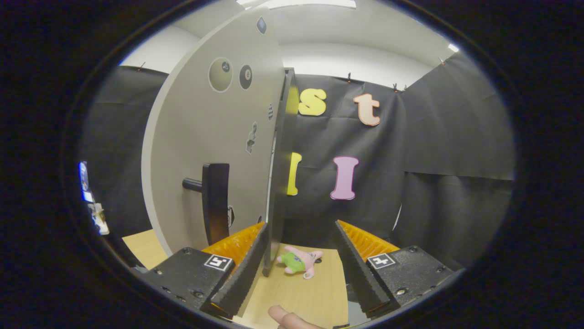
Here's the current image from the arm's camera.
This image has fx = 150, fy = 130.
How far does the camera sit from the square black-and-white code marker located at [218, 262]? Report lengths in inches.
Roughly 2.5 in
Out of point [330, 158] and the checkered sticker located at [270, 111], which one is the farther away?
Point [330, 158]
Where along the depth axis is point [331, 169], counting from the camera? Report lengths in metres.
Roughly 0.944 m
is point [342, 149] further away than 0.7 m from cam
Yep
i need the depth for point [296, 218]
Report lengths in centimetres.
Roughly 100.2 cm
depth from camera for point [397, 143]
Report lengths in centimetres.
Roughly 83.5 cm
